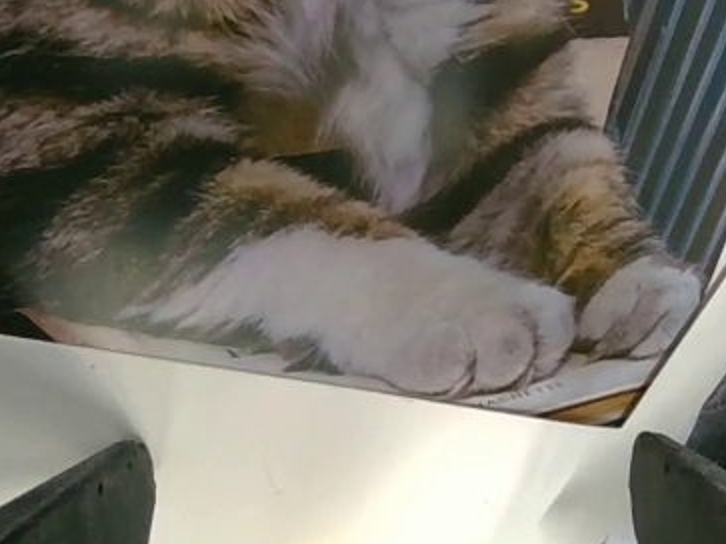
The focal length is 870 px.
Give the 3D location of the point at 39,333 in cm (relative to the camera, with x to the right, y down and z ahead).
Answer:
(-4.9, 0.9, 13.1)

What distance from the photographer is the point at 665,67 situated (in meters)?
0.15

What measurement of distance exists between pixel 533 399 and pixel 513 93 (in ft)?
0.24

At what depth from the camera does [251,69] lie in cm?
12.3

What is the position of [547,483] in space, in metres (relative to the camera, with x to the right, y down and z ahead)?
(0.044, 0.051, 0.204)

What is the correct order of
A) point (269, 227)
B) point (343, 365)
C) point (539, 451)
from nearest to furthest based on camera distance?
point (269, 227) < point (343, 365) < point (539, 451)

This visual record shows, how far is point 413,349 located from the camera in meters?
0.16

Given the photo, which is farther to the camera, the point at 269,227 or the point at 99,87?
the point at 269,227

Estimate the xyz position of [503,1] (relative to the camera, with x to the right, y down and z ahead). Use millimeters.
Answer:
(21, -40, 133)

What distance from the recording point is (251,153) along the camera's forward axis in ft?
0.43

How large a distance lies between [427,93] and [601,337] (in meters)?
0.08

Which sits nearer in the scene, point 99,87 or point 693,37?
point 99,87

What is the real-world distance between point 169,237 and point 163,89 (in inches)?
0.89

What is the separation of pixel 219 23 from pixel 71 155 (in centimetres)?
2.7

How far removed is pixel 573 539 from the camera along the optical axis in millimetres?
222

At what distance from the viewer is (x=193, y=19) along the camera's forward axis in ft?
0.38

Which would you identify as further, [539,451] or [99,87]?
[539,451]

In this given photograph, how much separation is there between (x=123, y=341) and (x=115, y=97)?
4.0cm

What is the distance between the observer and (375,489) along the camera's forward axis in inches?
7.07

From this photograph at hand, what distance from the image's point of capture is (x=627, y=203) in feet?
0.54

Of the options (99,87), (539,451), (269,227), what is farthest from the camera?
(539,451)

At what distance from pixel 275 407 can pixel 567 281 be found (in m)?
0.06

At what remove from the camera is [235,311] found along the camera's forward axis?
143 mm
